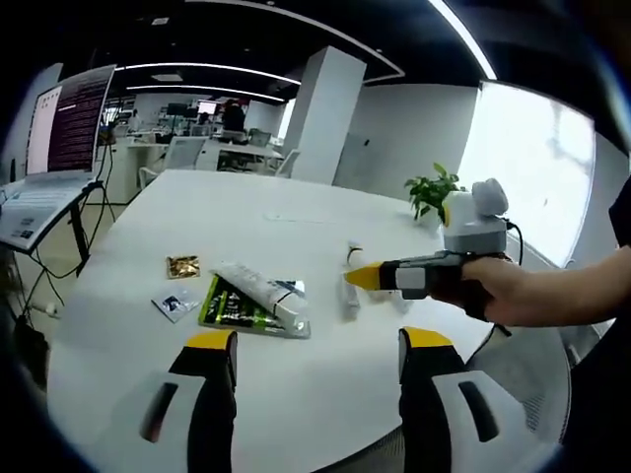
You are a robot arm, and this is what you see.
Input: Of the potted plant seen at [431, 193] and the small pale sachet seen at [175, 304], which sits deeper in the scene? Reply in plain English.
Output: Between the potted plant seen at [431, 193] and the small pale sachet seen at [175, 304], the more distant from the lens is the potted plant.
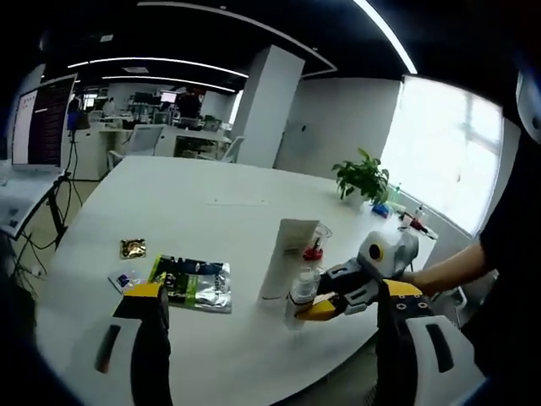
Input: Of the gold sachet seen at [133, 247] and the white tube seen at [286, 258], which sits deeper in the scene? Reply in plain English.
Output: Between the gold sachet seen at [133, 247] and the white tube seen at [286, 258], the more distant from the lens is the gold sachet.
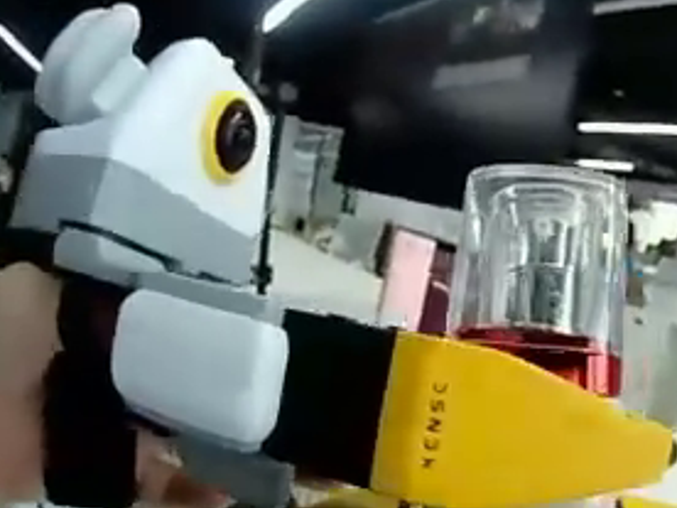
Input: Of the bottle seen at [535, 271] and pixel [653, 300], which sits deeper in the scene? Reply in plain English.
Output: Between the bottle seen at [535, 271] and pixel [653, 300], the more distant from the lens is pixel [653, 300].
